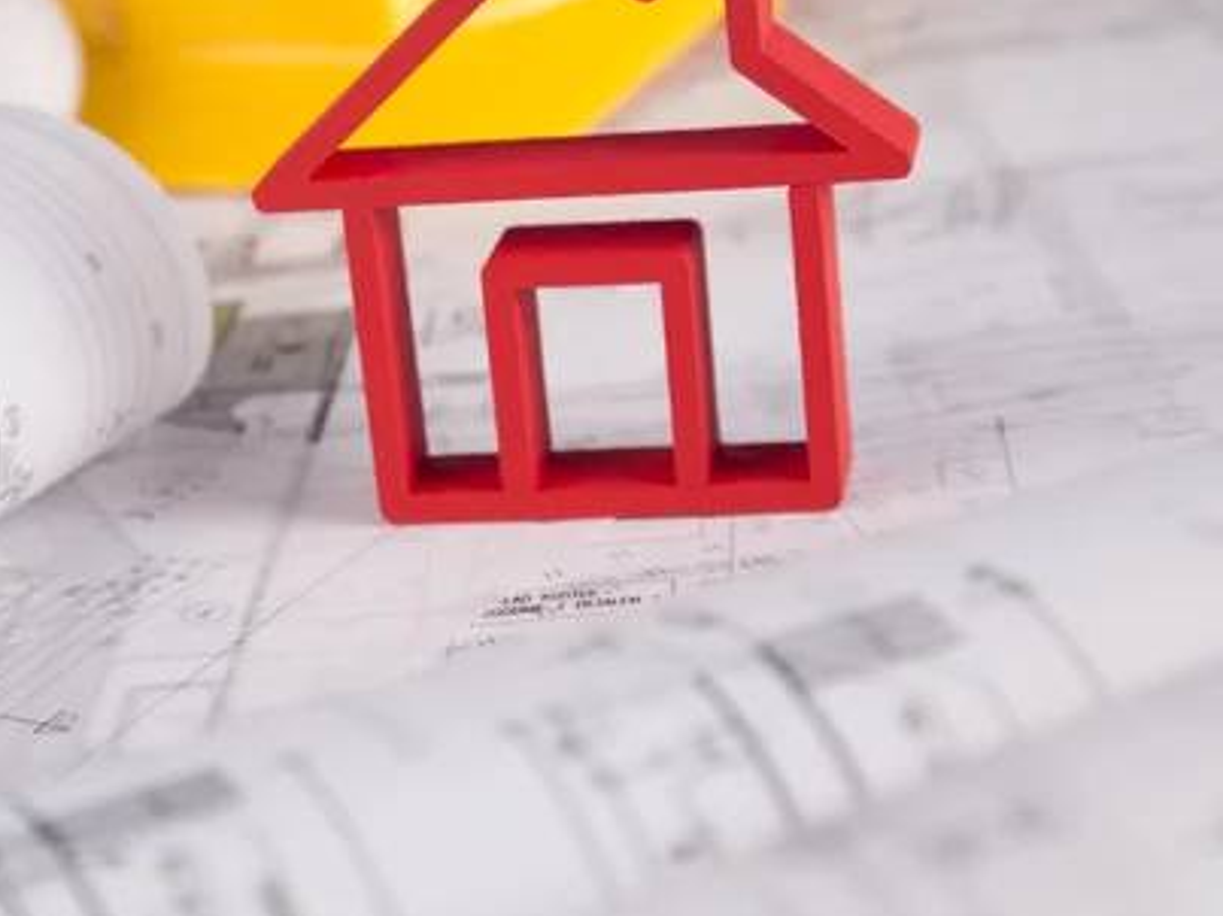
camera depth of the house model roof (mm): 612
camera depth of the spot at pixel (x=417, y=708) (mm): 526
camera depth of the red plastic house model (mm): 619
camera depth of the spot at pixel (x=326, y=459) (mm): 669
camera depth of the spot at pixel (x=1160, y=768) (mm): 507
camera depth of the spot at pixel (x=911, y=365) (mm): 666
